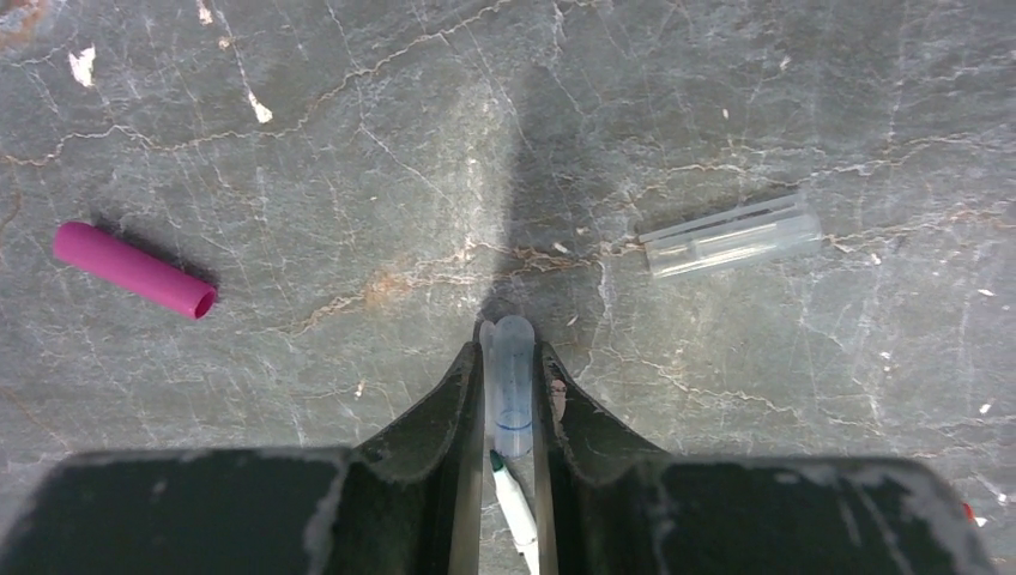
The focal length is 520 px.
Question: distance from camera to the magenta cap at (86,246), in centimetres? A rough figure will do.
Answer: 14

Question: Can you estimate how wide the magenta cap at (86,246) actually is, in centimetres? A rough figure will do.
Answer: 1

